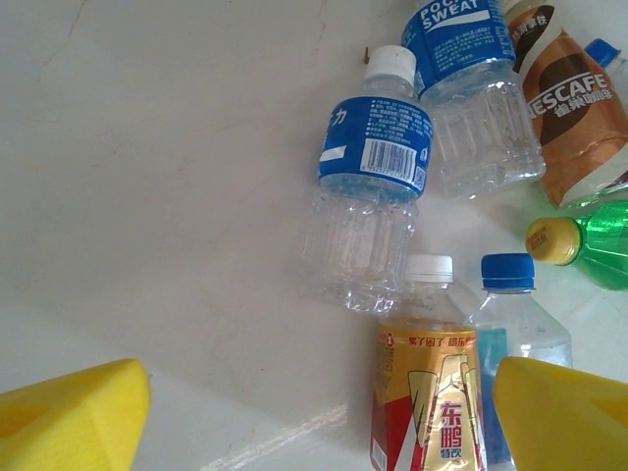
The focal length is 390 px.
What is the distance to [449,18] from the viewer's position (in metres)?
0.225

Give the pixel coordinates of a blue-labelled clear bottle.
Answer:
(368, 186)

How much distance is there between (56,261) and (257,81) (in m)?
0.172

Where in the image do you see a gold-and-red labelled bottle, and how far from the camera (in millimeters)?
(427, 392), 203 millimeters

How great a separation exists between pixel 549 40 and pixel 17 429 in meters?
0.326

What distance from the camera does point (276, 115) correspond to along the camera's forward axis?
0.263m

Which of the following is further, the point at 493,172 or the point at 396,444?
the point at 493,172

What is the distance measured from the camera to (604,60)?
0.266 meters

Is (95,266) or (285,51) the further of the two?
(285,51)

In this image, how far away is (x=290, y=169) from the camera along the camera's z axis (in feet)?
0.856

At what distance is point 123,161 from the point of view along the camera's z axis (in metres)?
0.245

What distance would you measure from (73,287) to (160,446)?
0.362ft

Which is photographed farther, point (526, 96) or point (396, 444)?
point (526, 96)

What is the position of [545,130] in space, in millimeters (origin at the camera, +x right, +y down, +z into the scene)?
(152, -69, 252)

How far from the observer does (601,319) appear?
285mm

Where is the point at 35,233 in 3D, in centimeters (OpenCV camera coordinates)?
(-17.0, -0.1, 23.3)

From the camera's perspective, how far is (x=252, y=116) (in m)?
0.260

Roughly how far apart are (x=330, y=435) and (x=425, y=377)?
0.084 metres

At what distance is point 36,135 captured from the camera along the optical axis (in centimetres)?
23.9
